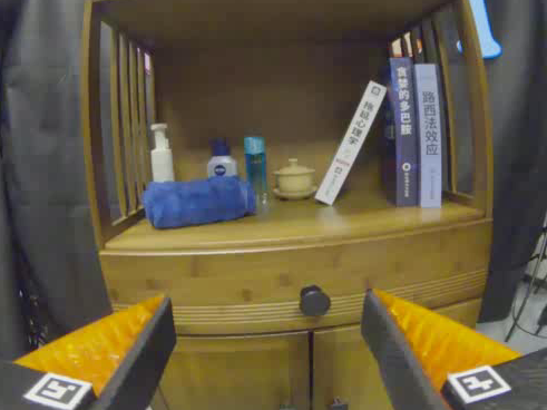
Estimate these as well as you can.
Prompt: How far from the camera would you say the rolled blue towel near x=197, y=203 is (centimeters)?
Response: About 54.1 centimeters from the camera.

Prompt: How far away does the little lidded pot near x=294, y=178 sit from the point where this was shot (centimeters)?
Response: I'd say 69.7 centimeters.

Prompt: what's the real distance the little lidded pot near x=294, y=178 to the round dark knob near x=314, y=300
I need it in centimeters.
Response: Around 33.1 centimeters, point to point.

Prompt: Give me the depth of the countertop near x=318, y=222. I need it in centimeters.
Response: The depth is 52.7 centimeters.

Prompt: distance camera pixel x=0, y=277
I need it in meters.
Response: The camera is 0.646 meters from pixel x=0, y=277.

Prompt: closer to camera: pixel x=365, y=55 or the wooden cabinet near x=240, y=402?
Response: The wooden cabinet near x=240, y=402 is closer.

